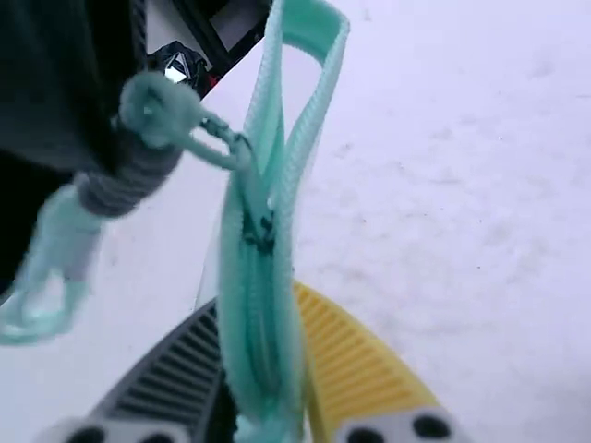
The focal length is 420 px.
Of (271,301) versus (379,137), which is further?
(379,137)

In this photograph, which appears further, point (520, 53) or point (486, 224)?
point (520, 53)

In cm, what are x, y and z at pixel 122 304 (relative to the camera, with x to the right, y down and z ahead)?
(-14.0, 6.6, 33.8)

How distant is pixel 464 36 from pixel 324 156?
169 mm

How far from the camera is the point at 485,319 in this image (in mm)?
205

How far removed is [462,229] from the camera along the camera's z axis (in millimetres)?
245

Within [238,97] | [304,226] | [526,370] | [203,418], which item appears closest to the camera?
[203,418]

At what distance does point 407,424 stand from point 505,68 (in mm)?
320

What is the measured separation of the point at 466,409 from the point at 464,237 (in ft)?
0.31

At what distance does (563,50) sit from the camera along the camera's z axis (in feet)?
1.00

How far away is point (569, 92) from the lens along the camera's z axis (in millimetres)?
277

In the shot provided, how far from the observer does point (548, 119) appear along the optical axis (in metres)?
0.27

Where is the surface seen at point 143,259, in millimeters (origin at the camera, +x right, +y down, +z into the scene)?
(-133, 33, 365)

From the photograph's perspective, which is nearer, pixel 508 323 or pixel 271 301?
pixel 271 301

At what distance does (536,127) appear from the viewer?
270mm

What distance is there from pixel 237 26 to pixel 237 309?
6.535 feet

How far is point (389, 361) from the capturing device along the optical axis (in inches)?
3.86

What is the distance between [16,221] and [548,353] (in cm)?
61.7

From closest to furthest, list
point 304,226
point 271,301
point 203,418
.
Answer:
1. point 203,418
2. point 271,301
3. point 304,226

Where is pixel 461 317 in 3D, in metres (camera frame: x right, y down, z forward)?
(0.083, 0.048, 0.211)

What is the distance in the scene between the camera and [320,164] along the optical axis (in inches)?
13.57

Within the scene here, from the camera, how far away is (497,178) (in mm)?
257

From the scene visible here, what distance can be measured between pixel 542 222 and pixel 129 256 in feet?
1.06
